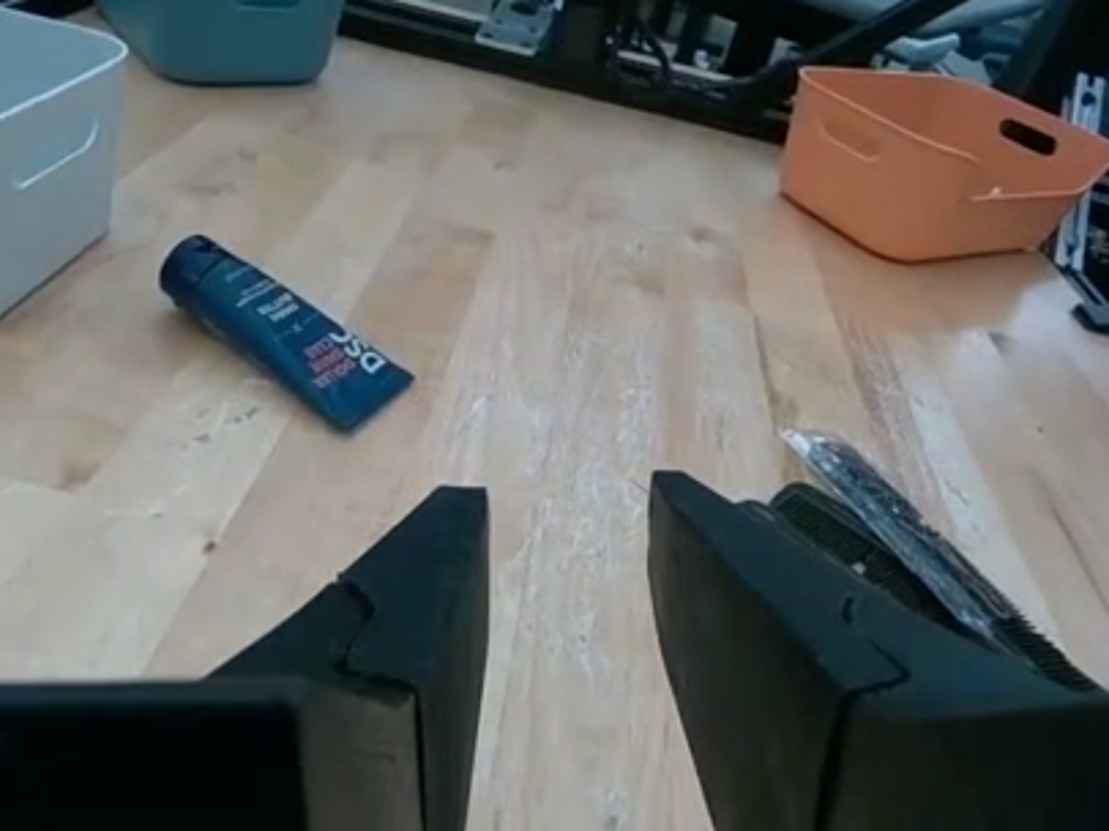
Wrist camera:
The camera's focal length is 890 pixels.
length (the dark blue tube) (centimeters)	10.3
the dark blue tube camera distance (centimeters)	33.0
